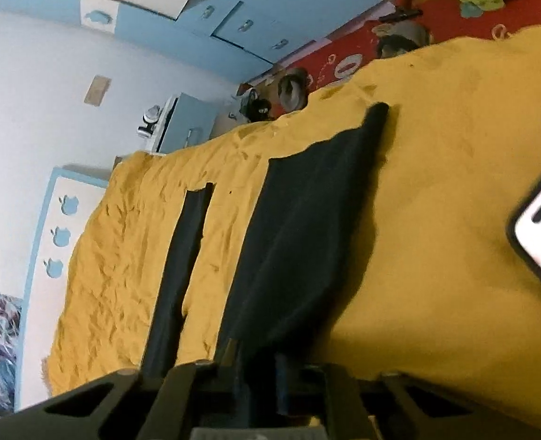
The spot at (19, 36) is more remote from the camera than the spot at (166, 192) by 0.73 meters.
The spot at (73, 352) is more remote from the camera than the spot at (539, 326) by 1.21 meters.
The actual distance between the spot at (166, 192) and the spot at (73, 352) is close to 1.02 meters.
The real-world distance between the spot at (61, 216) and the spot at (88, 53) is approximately 0.98 meters.
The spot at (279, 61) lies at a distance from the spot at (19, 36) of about 1.58 meters.
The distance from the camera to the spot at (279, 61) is 1.78 meters.
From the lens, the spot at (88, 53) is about 1.73 meters away.
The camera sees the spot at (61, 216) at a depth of 1.69 meters.
